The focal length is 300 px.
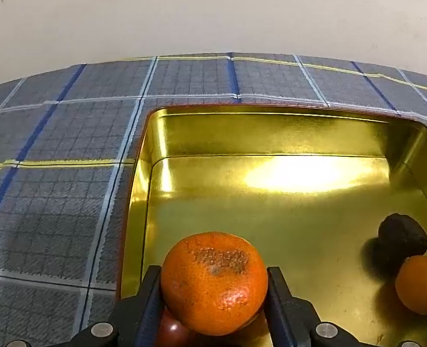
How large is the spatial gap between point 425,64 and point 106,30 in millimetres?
723

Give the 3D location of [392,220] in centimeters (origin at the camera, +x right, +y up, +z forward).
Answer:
(11.8, -2.9, 16.6)

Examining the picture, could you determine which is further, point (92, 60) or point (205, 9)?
point (92, 60)

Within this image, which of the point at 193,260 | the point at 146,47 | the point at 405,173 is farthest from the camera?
the point at 146,47

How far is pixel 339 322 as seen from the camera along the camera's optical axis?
142 millimetres

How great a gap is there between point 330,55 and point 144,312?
610 mm

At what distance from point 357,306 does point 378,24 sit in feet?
1.943

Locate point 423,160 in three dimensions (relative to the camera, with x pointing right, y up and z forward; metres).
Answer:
(0.189, 0.016, 0.218)

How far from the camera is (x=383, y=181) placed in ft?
0.748

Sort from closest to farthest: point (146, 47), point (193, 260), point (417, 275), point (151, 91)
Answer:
point (193, 260)
point (417, 275)
point (151, 91)
point (146, 47)

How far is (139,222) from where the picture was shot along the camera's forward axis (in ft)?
0.532

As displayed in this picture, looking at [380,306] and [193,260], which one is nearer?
[193,260]

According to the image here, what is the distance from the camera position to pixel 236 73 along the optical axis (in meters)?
0.359

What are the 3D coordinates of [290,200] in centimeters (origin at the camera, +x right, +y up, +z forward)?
(5.6, -1.9, 20.8)

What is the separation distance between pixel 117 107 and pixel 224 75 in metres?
0.137

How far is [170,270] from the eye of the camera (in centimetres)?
10.0

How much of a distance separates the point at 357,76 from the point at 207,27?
0.277m

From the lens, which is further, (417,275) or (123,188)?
(123,188)

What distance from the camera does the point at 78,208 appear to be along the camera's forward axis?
0.653 feet

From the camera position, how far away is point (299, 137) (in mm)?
229

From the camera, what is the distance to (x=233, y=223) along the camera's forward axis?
0.630ft

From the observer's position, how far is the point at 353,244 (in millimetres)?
181

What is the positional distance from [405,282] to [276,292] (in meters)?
0.102
